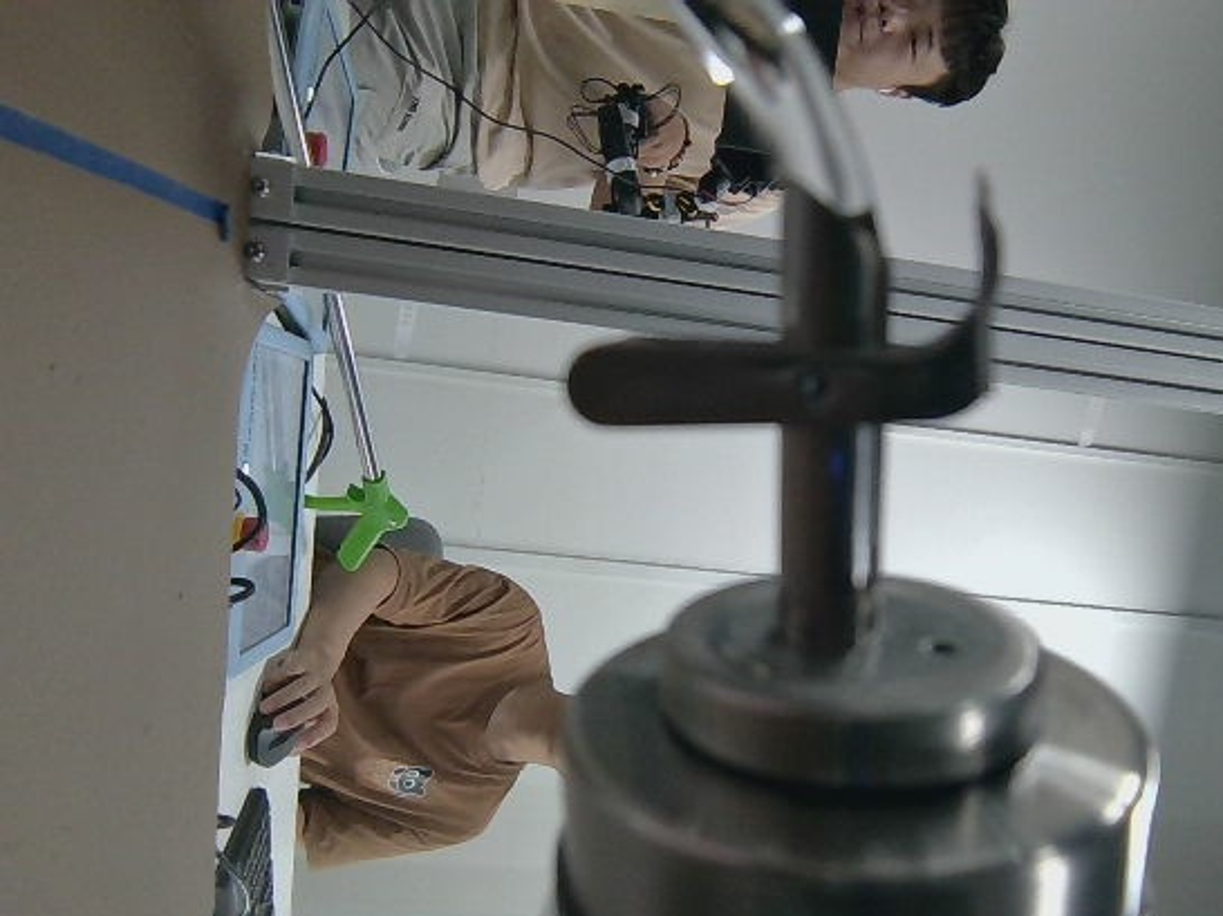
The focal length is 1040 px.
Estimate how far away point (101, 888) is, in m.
0.45
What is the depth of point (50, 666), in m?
0.38
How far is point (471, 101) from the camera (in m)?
1.50
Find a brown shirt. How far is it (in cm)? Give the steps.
Position in the image: (406, 778)
Edges: (373, 856), (490, 573)
Span in pixels = √((490 - 373)² + (856 - 573)²) = 306 px
Physical span ≈ 48.4 cm
Depth = focal length · physical span / span in pixels = 1040 · 48.4 / 306 = 164.5 cm
